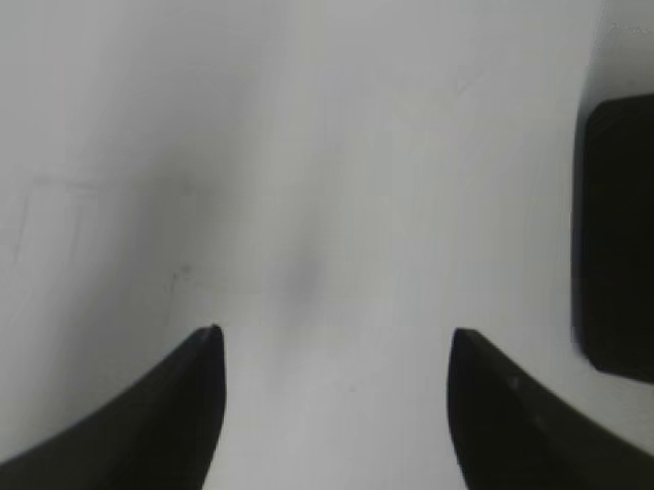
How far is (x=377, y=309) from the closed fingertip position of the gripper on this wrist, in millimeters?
146

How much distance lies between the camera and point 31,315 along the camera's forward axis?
0.818 feet

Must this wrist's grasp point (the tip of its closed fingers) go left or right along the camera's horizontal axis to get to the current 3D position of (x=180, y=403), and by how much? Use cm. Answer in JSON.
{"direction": "left", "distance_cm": 2.9}

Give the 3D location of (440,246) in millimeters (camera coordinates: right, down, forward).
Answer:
(59, 8, 267)

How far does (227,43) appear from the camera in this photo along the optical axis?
0.257 metres

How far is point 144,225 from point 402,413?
0.542ft

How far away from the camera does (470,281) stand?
0.879ft

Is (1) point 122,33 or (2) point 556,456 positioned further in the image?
(1) point 122,33

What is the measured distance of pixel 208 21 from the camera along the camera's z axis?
0.256 metres

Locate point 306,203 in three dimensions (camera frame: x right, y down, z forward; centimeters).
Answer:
(-1.3, -1.4, 26.1)

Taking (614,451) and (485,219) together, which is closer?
(614,451)

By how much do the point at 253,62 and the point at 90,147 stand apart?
0.301ft

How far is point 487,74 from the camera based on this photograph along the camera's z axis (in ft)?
0.885

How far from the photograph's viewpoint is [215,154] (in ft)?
0.842

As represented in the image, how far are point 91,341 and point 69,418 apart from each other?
39mm

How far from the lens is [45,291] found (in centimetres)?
25.0

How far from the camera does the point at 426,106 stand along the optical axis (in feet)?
0.874

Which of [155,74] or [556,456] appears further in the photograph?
[155,74]

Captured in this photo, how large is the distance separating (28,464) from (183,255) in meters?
0.193

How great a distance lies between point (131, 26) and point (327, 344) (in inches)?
7.43

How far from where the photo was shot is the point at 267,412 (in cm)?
26.0

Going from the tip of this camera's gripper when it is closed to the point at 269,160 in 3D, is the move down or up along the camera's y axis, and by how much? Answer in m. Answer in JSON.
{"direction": "up", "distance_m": 0.069}

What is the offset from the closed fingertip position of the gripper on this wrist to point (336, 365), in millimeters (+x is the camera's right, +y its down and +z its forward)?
(1, 38, 142)

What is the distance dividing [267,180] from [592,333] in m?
0.190

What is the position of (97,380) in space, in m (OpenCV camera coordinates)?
(-0.116, 0.075, 0.253)
